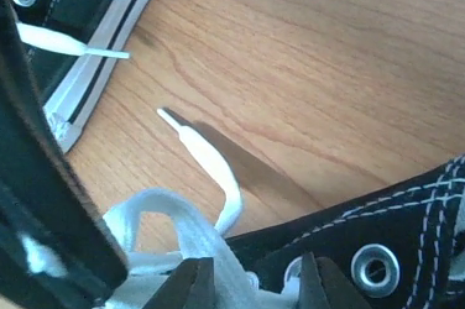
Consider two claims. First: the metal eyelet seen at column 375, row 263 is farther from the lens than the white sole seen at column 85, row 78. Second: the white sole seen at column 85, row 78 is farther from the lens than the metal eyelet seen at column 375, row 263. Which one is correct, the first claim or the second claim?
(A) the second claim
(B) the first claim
A
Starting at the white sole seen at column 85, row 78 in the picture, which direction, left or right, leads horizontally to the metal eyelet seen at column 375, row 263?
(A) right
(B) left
A
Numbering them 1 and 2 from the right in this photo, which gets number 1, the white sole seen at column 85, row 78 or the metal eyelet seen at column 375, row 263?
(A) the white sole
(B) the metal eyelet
B
